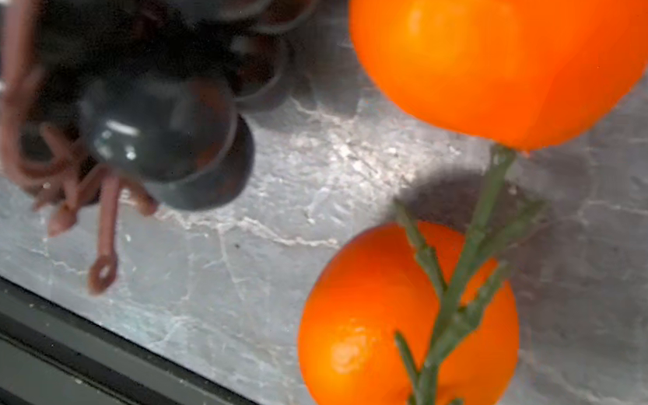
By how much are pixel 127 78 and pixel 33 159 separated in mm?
17

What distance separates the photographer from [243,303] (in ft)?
0.480

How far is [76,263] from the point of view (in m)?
0.170

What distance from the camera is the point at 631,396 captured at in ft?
0.340

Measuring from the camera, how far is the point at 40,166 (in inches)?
2.97

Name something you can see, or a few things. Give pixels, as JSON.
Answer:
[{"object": "stem", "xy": [460, 284]}]

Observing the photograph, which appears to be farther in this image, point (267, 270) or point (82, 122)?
point (267, 270)

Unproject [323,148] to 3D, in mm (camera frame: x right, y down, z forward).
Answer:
(1, -11, 121)

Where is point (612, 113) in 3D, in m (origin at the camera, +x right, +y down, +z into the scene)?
(0.054, -0.016, 0.089)

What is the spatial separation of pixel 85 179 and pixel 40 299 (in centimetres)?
11.6

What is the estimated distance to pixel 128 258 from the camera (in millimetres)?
160

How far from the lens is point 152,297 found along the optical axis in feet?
0.527

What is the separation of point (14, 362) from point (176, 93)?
6.34 inches

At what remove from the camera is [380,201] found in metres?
0.118

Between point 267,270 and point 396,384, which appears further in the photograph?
point 267,270

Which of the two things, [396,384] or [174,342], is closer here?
[396,384]

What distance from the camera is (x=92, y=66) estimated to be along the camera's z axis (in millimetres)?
69
